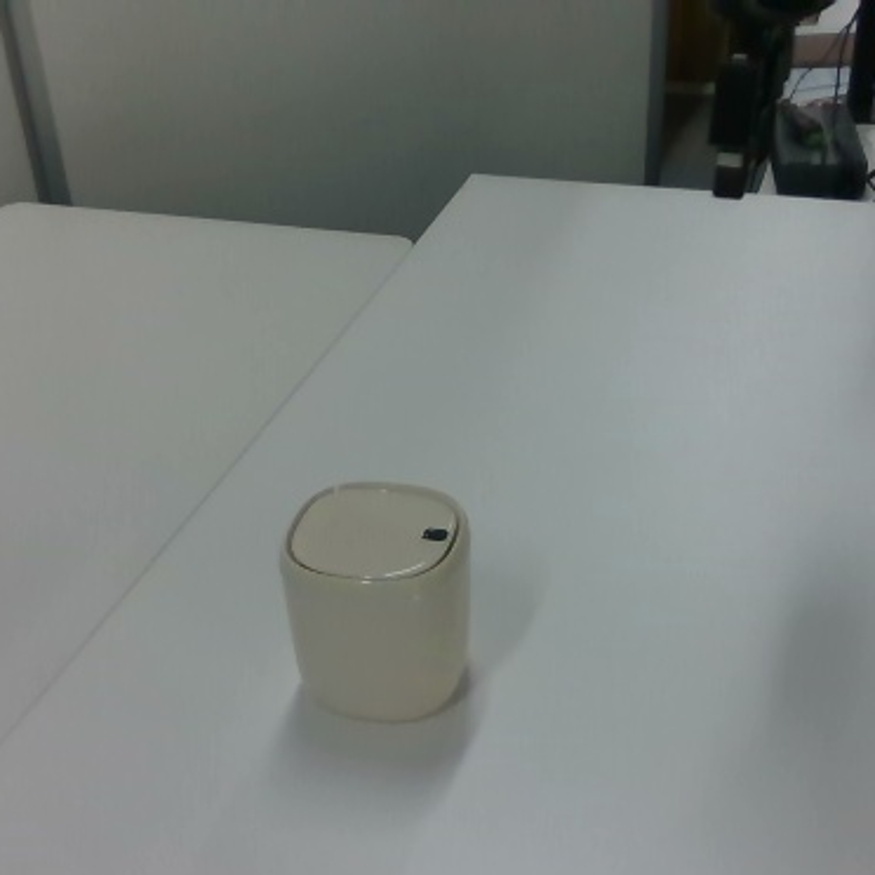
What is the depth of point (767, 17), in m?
0.941
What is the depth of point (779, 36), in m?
0.992
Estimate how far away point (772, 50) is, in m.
0.971
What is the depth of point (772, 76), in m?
0.969
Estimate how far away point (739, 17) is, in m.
0.948
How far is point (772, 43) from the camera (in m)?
0.974
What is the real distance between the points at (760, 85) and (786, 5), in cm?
5.6
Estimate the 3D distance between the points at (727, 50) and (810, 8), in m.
0.060
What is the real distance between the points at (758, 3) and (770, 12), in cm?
1.0
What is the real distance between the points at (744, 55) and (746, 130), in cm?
4.8
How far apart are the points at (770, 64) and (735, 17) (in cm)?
4.3
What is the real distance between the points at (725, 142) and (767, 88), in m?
0.050
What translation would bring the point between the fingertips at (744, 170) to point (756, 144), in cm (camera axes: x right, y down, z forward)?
1.6, -2.7, 2.9
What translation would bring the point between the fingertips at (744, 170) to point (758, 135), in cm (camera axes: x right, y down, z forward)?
1.6, -3.3, 2.4
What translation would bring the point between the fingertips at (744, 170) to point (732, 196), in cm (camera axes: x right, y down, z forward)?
-1.7, 2.8, -3.6
